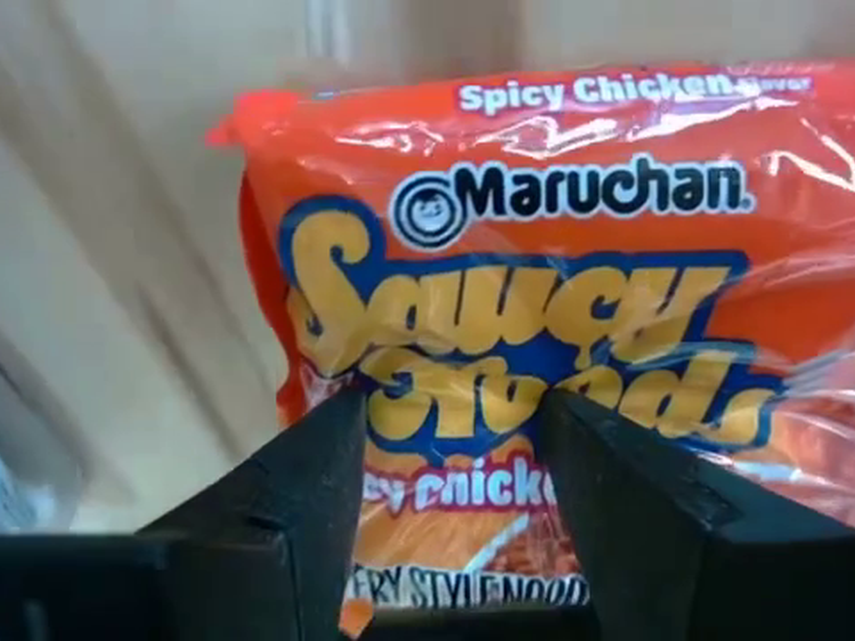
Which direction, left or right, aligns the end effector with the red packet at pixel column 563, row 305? Right, judging by the image.
